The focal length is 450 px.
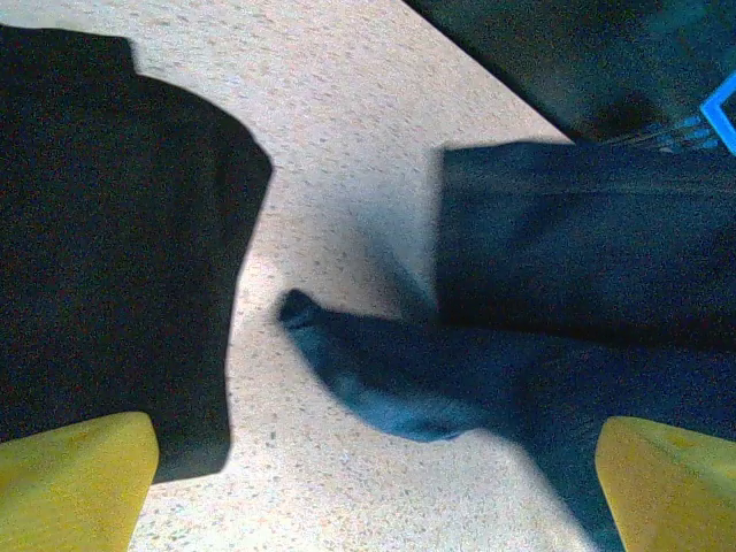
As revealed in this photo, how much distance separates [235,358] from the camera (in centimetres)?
28.7

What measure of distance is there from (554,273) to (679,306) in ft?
0.20

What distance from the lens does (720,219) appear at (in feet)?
0.71

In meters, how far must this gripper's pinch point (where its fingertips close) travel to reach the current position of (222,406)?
0.15

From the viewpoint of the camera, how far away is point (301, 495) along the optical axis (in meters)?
0.30

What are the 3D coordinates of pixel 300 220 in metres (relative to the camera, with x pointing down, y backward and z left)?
(-0.041, -0.330, 0.049)

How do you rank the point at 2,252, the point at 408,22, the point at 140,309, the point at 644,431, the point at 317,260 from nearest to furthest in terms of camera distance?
the point at 644,431, the point at 2,252, the point at 140,309, the point at 317,260, the point at 408,22

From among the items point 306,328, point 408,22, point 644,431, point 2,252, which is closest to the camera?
point 644,431

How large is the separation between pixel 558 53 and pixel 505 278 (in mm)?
359

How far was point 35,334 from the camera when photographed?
0.18 metres

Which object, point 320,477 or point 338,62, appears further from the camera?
point 338,62

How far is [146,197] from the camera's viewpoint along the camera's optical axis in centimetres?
21.2

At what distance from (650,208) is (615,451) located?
0.18m

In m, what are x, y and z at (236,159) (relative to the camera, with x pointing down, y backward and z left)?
(-0.066, -0.253, 0.075)

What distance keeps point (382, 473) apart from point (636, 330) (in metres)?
0.21

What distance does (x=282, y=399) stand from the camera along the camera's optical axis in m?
0.30

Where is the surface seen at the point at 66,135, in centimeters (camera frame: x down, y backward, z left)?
(-6.2, -19.6, 13.4)

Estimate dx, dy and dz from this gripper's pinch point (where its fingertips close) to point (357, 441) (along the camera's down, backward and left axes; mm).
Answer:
(91, -246, 10)

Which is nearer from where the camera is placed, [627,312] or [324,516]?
[627,312]

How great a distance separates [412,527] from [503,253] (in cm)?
24.7

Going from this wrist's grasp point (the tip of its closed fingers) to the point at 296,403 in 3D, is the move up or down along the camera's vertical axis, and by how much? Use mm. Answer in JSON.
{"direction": "down", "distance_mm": 54}

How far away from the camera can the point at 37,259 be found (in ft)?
0.61

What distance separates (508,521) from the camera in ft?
1.46

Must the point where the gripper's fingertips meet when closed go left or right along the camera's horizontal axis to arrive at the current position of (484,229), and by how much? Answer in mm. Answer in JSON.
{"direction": "right", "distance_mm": 66}

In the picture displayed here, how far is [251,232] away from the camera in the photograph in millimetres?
266

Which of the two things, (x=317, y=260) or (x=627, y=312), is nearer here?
(x=627, y=312)

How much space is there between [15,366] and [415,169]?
0.33m
